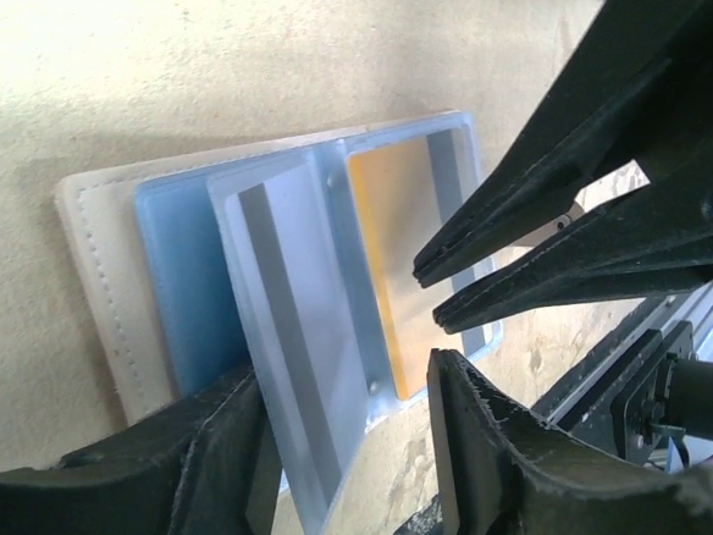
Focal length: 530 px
**Is the gap between the camera and point column 95, row 237 smaller than 6 centimeters? (yes/no)**
no

**What's the depth of point column 173, row 440 in this frame, in centimetres? A rough figure will do. Tell me briefly.**
8 centimeters.

**Would you say point column 194, row 513 is behind point column 263, row 152, depth-wise, from the camera's view? (yes/no)**
no

**I need to know which is nearer the camera, point column 189, row 248 or point column 568, row 371. Tell me briefly.**
Point column 189, row 248 is nearer the lens.

**Give me the direct distance from point column 423, row 268 to point column 95, row 237. [centimetres] A rough figure will do. Tell me briefly.**
My estimate is 9 centimeters.

**I want to know how far point column 423, row 268 is from the camera. [centimetres] A rough figure will do. Tell me briefly.**
Its depth is about 16 centimeters.

